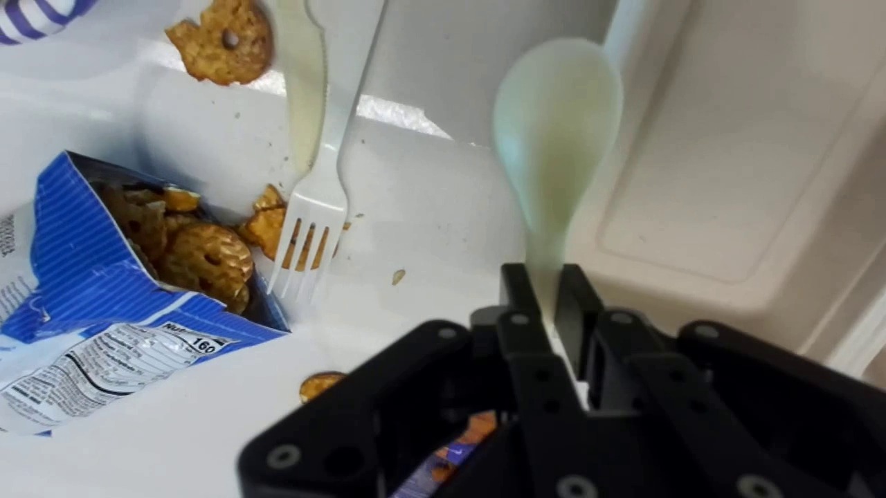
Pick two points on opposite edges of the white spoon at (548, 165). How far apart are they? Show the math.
Physical size: about 3.4 cm
Opposite edges: (493, 142), (591, 183)
Size in the image = sqrt((591 - 493)^2 + (183 - 142)^2) = 106 px
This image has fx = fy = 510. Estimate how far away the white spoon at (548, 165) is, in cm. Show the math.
Distance from the camera = focal length * physical size / size in the image = 510 * 3.4 / 106 = 16.4 cm
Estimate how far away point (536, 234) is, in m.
0.17
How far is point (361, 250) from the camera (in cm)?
25.1
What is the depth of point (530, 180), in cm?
16.1
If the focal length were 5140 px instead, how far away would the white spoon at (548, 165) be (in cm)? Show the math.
Distance from the camera = focal length * physical size / size in the image = 5140 * 3.4 / 106 = 164.9 cm
